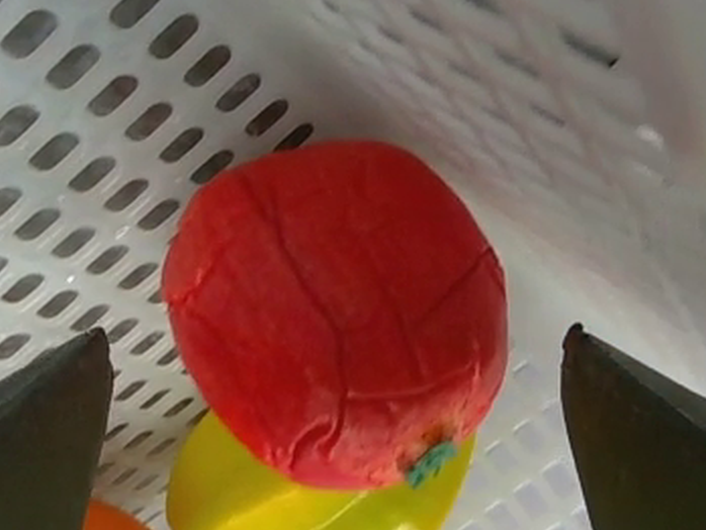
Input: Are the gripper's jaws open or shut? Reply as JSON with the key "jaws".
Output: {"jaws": "open"}
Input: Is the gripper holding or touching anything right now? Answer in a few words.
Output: No, nothing yet.
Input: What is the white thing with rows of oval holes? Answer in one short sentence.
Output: It is a white plastic basket.
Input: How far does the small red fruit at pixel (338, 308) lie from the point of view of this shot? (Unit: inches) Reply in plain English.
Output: Approximately 5.2 in.
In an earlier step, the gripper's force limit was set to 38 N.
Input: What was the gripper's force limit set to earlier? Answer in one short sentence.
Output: The gripper's force limit was set to 38 N.
